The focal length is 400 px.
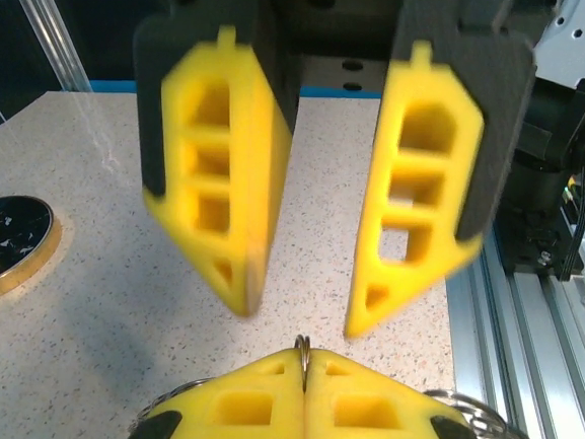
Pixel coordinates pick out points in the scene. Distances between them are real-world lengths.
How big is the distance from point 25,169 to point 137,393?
416 millimetres

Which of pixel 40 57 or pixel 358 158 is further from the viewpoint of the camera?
pixel 40 57

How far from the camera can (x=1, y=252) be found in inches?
16.25

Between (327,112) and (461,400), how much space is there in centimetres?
45.8

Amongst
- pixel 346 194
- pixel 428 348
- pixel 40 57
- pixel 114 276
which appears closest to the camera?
pixel 428 348

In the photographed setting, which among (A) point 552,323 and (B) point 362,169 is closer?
(A) point 552,323

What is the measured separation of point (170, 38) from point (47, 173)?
22.47 inches

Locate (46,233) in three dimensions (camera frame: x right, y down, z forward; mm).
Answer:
(-268, 16, 430)

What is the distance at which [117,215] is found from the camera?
1.559 feet

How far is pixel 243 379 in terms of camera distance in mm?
74

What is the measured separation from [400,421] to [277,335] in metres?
0.287

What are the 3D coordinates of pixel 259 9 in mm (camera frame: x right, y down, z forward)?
(-7, -42, 79)

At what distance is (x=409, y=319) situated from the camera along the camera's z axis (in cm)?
33.9

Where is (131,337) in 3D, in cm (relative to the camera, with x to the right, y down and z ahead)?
(-14.3, 10.4, 34.9)

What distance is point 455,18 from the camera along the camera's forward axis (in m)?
0.069

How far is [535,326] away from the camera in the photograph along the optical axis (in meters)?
0.325

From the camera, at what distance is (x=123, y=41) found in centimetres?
74.4

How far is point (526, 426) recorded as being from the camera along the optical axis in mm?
270

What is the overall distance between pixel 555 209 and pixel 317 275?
252mm

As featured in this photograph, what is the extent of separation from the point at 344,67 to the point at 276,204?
0.046 metres

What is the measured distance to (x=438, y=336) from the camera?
325 mm

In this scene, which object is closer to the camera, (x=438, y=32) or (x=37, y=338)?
(x=438, y=32)

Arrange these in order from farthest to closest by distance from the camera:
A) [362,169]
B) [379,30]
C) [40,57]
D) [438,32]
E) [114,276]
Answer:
1. [40,57]
2. [362,169]
3. [114,276]
4. [379,30]
5. [438,32]
